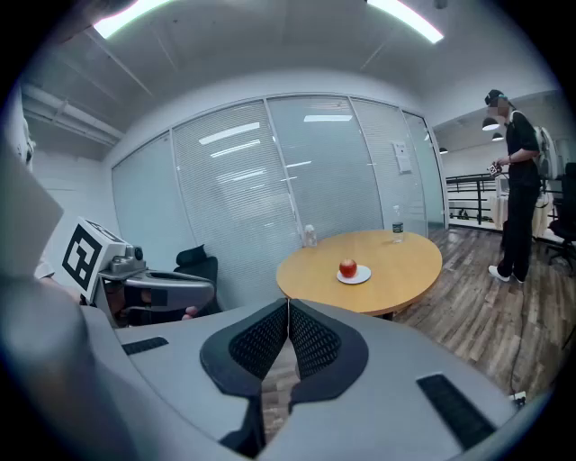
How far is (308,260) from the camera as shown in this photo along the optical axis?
2.907 ft

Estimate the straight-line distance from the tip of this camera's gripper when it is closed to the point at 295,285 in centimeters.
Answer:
57.3

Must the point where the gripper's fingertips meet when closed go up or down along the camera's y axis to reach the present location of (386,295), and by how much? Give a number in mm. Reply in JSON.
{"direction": "down", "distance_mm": 166}

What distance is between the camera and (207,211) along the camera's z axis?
3.895 feet

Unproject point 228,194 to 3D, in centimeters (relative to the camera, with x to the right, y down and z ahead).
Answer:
(-58.1, -34.9, 120.5)

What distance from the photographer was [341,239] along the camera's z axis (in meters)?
1.097

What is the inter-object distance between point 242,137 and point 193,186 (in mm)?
692

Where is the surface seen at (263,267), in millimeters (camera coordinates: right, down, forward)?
(-265, 369, 1341)

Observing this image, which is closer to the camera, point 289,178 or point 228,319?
point 228,319

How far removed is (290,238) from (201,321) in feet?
4.243

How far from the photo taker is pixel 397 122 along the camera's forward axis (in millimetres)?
1416

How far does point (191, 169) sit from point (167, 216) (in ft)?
1.750

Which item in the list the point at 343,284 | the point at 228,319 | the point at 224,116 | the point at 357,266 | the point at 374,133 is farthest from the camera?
the point at 374,133

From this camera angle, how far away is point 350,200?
1.409m

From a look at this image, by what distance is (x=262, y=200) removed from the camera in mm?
1265

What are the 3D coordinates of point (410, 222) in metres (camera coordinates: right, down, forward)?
(1.804, -0.131, 1.621)

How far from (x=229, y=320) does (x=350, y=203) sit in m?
1.565

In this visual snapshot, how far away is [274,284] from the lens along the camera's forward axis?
4.534ft

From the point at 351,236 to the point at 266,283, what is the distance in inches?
37.63

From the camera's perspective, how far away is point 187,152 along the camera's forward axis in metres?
1.076

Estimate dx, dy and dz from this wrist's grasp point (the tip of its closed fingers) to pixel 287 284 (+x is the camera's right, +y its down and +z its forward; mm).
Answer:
(-2, 218, 556)

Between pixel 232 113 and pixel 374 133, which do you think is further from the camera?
pixel 374 133

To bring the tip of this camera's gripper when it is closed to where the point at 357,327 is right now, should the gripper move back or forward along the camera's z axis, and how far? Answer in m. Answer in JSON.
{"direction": "back", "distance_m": 0.042}

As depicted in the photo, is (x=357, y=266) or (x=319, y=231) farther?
(x=319, y=231)

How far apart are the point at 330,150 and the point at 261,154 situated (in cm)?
73.5

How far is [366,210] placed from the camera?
145.9 centimetres

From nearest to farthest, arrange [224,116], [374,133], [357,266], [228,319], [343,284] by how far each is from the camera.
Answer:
[228,319]
[343,284]
[357,266]
[224,116]
[374,133]
